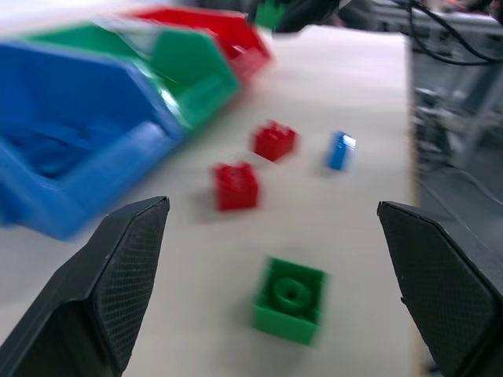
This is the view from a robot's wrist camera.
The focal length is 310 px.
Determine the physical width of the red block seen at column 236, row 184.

0.029 metres

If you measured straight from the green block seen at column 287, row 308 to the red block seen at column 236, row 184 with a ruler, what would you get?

0.097 metres

